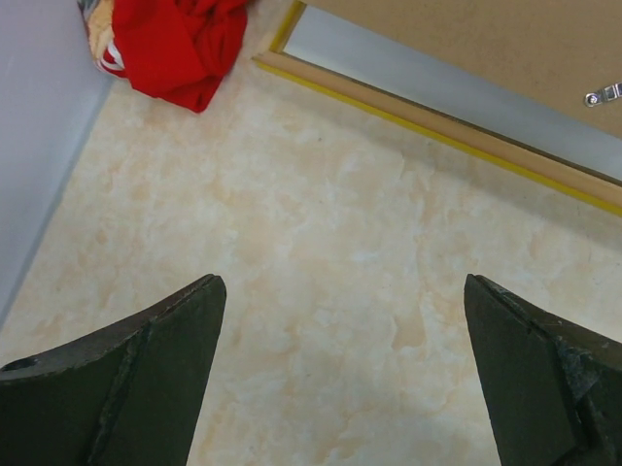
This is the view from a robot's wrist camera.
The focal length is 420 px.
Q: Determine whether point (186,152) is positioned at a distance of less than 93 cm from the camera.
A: Yes.
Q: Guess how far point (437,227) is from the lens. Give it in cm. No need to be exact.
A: It's 36 cm away.
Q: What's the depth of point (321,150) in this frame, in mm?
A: About 415 mm from the camera.
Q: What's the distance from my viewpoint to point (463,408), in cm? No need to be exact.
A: It's 33 cm away.
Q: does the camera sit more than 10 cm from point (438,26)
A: Yes.
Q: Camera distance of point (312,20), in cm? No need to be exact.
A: I'd estimate 44 cm.
